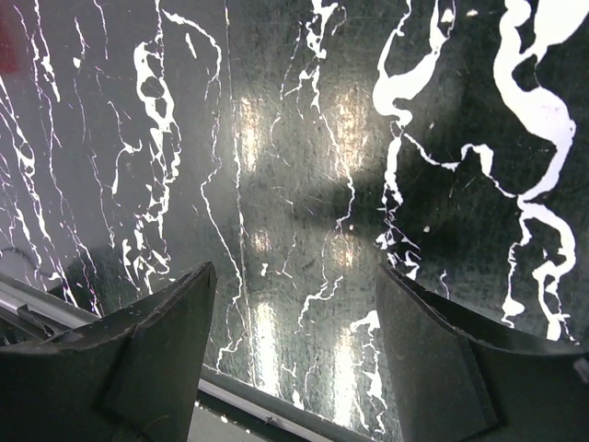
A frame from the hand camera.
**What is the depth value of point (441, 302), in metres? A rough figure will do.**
Its depth is about 0.10 metres.

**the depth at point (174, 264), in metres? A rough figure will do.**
Maybe 0.23 metres.

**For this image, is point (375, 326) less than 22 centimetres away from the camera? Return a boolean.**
True

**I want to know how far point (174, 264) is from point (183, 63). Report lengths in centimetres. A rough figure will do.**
12 centimetres

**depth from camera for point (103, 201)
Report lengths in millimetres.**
Estimated at 243 millimetres.

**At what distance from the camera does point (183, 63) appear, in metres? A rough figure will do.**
Estimated at 0.17 metres.

